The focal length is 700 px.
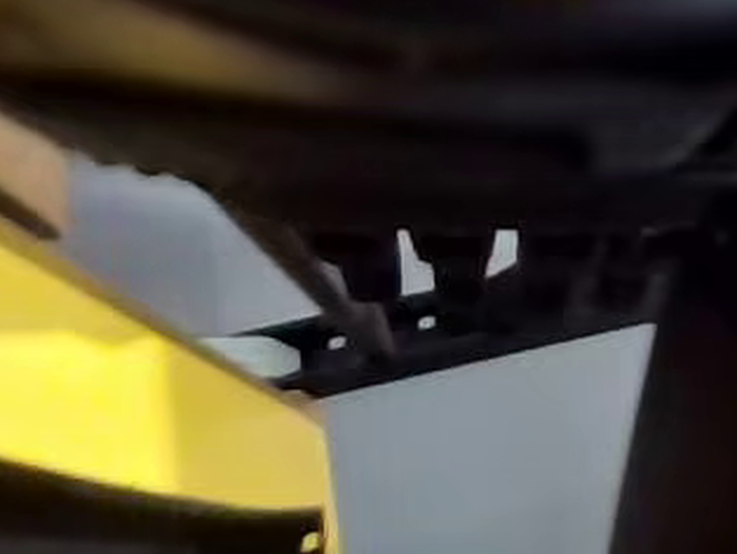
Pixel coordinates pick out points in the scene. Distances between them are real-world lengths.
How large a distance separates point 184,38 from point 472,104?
20 mm

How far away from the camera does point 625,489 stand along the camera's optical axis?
6.3cm

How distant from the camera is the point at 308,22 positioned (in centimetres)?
5.0

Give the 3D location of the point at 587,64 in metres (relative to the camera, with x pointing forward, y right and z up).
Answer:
(0.048, 0.015, 0.014)

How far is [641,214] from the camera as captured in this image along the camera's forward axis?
62 millimetres

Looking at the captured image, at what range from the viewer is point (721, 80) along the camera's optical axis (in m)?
0.046

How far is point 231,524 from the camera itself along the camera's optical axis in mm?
254

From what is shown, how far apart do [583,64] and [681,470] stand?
3.2cm

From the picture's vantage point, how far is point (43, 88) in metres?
0.061

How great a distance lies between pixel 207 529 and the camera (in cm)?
23.6

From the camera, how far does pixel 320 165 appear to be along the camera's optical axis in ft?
0.213

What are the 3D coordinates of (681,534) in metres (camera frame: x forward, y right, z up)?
(0.051, 0.025, -0.021)

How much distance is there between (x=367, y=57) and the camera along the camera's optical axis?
5.1 centimetres

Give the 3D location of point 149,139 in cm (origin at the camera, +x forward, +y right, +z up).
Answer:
(6.5, -1.7, 1.1)

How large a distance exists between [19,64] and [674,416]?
0.056 meters
